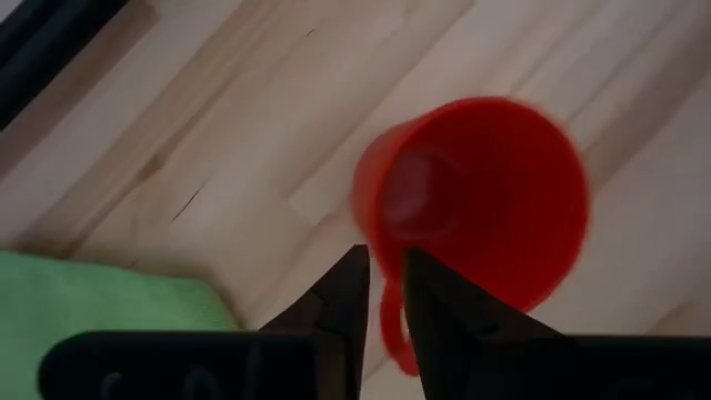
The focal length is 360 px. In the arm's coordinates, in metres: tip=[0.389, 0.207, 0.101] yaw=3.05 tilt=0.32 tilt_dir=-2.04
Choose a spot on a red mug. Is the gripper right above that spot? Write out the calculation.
Red mug: pixel (470, 183)
Going straight down, the gripper lands at: (354, 225)
Offset right in the image ≈ 0.063 m
Offset up in the image ≈ 0.025 m
Image right, in the arm's axes = (cos(yaw), sin(yaw)) = (cos(3.05), sin(3.05)) = (-0.996, 0.091)
Image up, in the arm's axes = (-sin(yaw), cos(yaw)) = (-0.091, -0.996)
Move = offset right · image right + offset up · image up = 0.063 · (-0.996, 0.091) + 0.025 · (-0.091, -0.996) = (-0.065, -0.019) m
Goal = tip + move = (0.389, 0.207) + (-0.065, -0.019) = (0.324, 0.188) m
Length of the move = √((-0.065)² + (-0.019)²) = 0.068 m
Lined up (within 0.02 m)? 0.068 ≥ 0.02, so no
